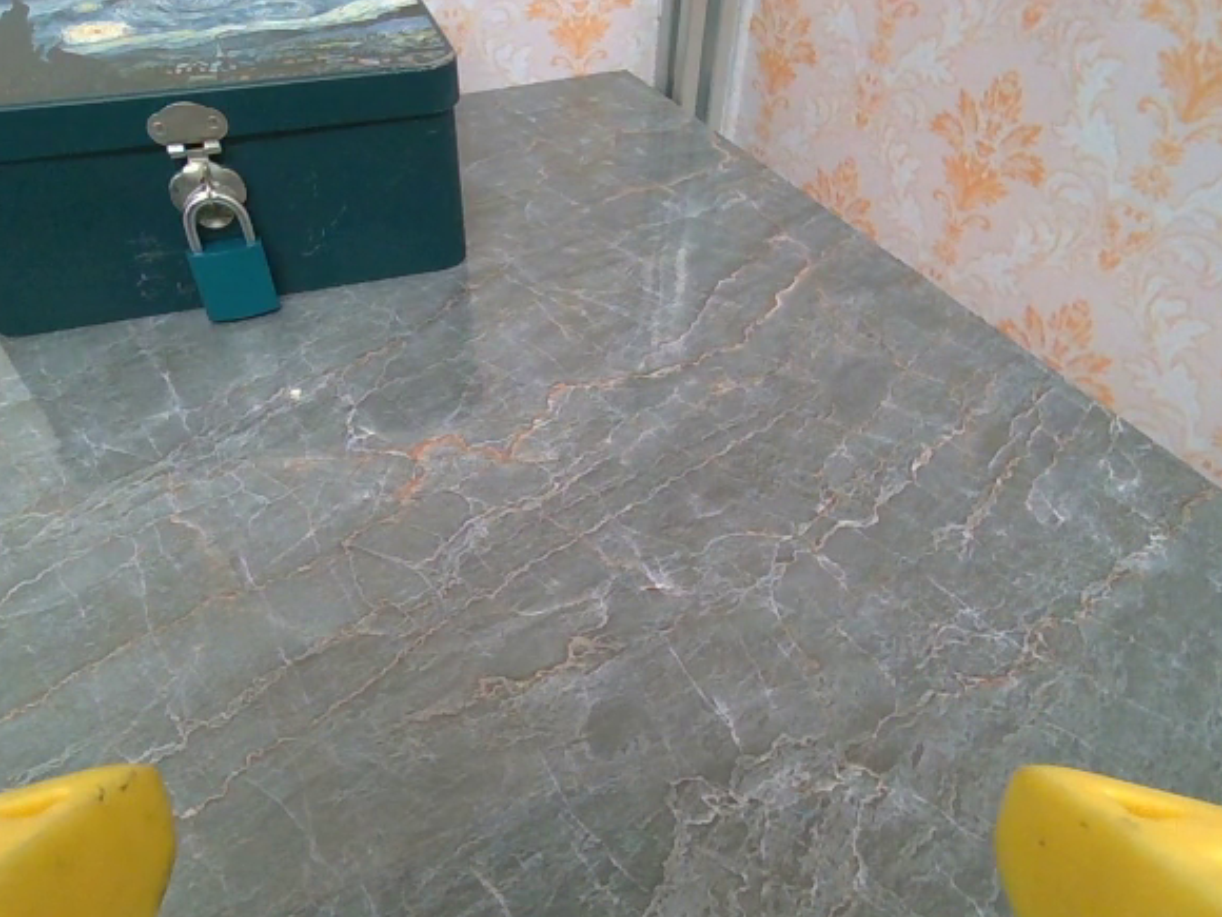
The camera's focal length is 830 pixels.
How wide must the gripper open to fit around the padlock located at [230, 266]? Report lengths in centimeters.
approx. 2.4 centimeters
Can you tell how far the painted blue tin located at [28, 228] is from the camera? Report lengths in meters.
approx. 0.257 meters
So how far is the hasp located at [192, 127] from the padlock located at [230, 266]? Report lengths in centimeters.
approx. 4.4 centimeters
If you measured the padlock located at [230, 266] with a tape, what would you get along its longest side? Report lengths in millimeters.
approx. 45 millimeters
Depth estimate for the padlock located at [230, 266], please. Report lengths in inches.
approx. 10.9 inches
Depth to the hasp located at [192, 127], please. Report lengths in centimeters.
approx. 25.0 centimeters
